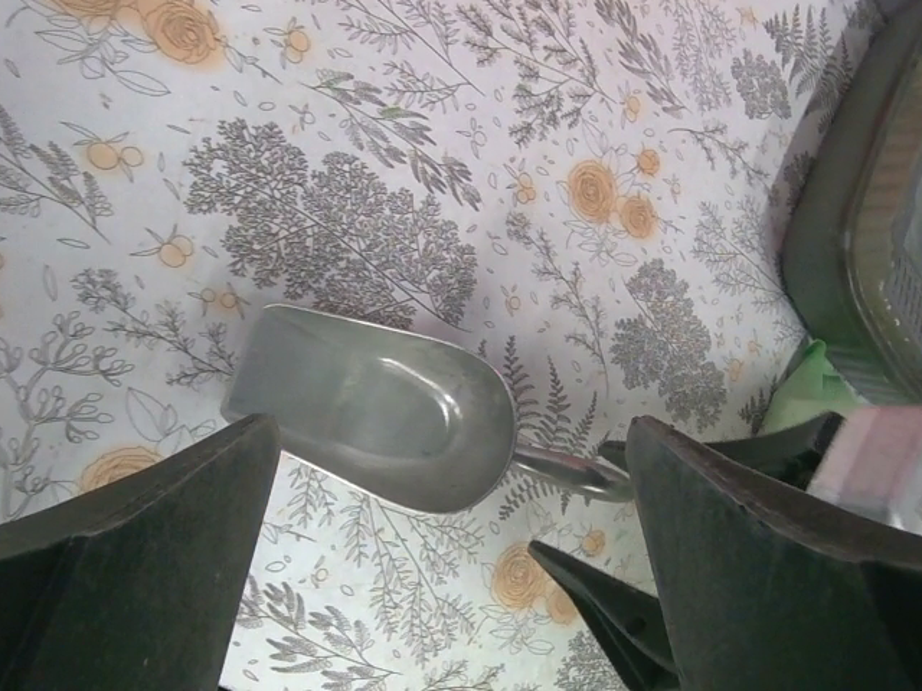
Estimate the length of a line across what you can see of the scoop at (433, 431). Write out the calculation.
Physical size ≈ 8.3 cm
Opposite edges: (402, 505), (468, 352)
Apparent size = √((468 − 402)² + (505 − 352)²) = 167 px
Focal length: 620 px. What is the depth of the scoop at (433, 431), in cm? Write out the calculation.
Distance = focal length × physical size ÷ apparent size = 620 × 8.3 ÷ 167 = 30.8 cm
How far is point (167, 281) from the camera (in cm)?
26.8
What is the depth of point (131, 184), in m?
0.261
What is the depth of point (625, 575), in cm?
40.3
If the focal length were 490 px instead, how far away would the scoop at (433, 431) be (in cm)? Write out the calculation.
Distance = focal length × physical size ÷ apparent size = 490 × 8.3 ÷ 167 = 24.4 cm
